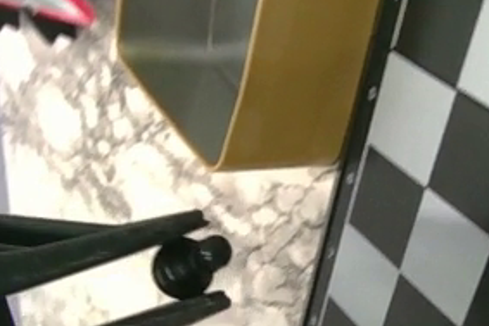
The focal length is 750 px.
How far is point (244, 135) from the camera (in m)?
0.261
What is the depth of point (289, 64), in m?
0.253
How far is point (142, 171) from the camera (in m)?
0.468
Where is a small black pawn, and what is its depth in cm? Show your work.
Position in the image: (187, 261)
Endpoints: (152, 270), (223, 266)
Apparent size = √((223 - 152)² + (270 - 266)²) = 71 px
Physical size ≈ 1.7 cm
Depth = focal length · physical size / apparent size = 750 · 1.7 / 71 = 18.0 cm
